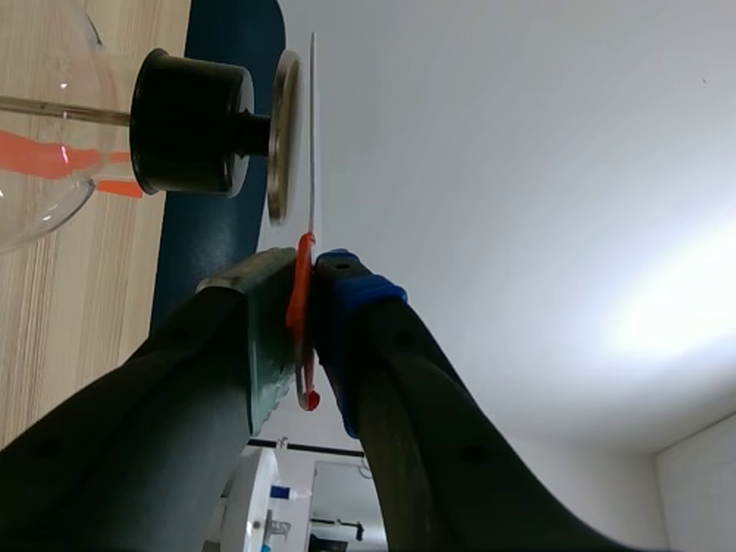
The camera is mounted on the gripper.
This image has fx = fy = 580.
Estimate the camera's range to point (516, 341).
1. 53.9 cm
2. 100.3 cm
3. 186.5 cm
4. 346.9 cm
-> 3
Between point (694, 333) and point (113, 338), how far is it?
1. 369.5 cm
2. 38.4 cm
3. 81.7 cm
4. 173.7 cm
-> 4
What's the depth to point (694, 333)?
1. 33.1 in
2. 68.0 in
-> 2
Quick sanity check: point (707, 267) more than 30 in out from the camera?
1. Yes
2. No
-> 1
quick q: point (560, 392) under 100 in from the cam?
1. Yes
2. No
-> 1
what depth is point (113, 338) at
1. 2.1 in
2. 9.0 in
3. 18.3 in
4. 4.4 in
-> 3
